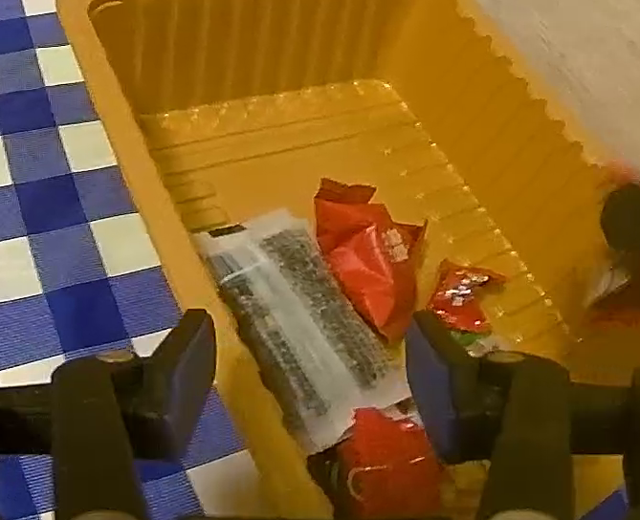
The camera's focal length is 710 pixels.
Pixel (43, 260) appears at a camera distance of 27 cm.
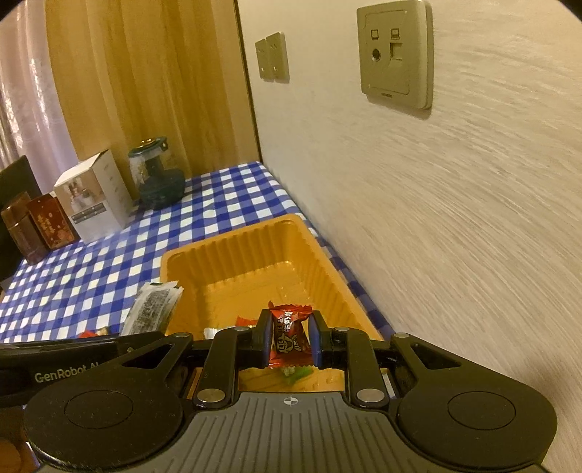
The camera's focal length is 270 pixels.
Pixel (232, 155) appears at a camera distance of 73 cm.
